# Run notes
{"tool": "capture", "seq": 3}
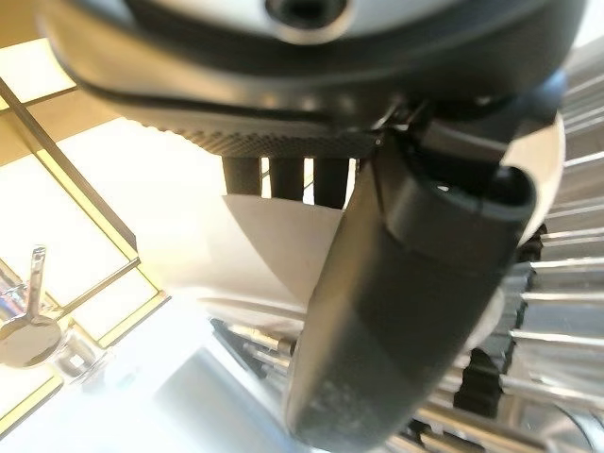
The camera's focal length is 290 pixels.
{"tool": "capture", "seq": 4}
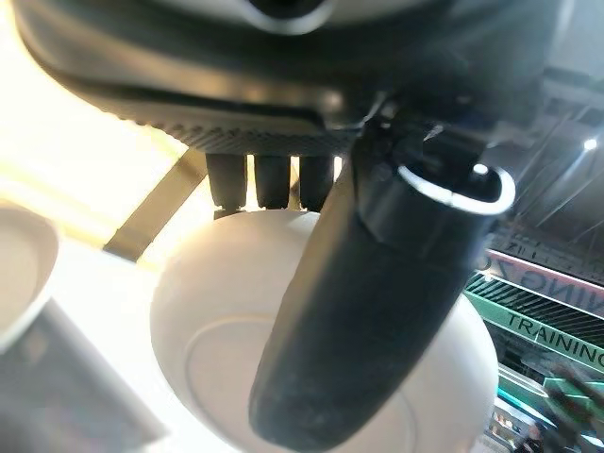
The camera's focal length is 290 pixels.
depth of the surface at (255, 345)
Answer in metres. 0.108 m
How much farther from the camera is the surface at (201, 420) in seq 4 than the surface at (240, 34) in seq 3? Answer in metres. 0.086 m
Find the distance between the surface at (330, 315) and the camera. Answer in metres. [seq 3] 0.065 m
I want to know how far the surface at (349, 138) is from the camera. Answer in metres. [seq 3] 0.067 m
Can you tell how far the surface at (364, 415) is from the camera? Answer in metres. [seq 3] 0.071 m
